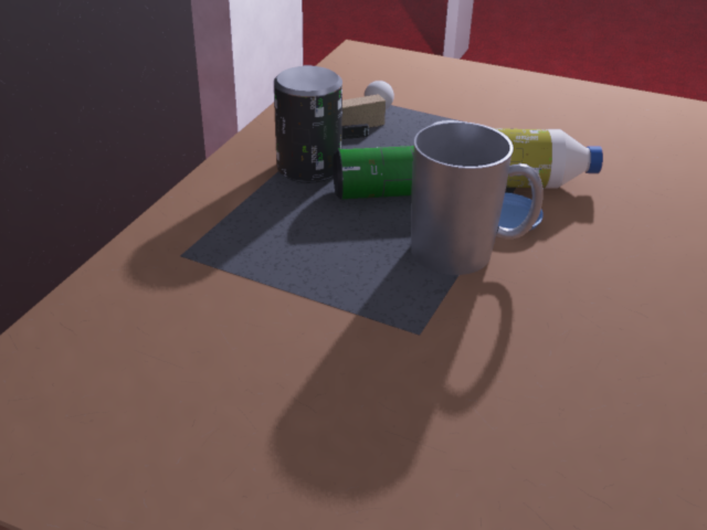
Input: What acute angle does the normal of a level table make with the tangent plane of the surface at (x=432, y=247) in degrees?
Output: 4
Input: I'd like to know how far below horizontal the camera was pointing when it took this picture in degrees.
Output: 36
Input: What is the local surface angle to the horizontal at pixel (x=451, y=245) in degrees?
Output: 87
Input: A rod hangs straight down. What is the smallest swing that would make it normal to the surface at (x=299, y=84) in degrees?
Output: 1
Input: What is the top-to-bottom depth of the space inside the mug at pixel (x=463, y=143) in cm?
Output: 11.3
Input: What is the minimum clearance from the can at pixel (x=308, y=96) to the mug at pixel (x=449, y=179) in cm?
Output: 13.7
